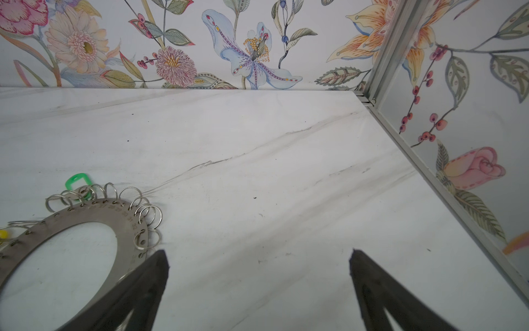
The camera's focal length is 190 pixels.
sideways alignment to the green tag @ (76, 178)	23 cm to the left.
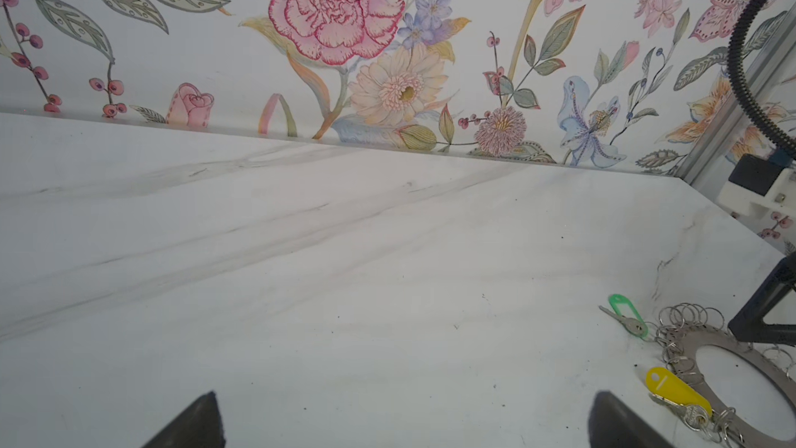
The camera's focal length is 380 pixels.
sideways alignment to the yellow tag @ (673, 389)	23 cm to the right.
